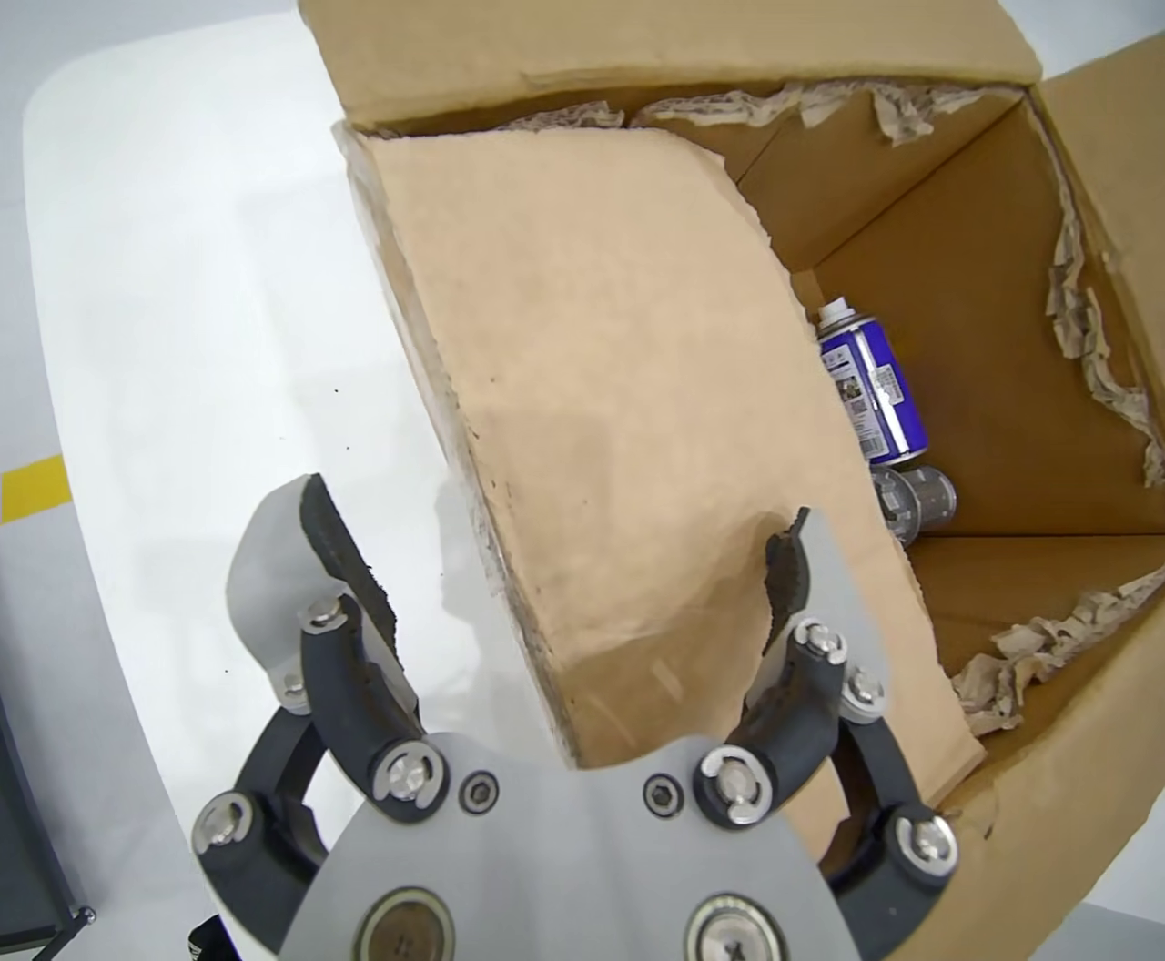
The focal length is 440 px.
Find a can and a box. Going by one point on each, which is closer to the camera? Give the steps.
Can: at (863, 369), depth ≈ 27.5 cm
Box: at (985, 208), depth ≈ 20.9 cm
Comparison: 20.9 < 27.5
Closer to the camera: box
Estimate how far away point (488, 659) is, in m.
0.25
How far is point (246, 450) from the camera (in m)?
0.23
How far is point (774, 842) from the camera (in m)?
0.05
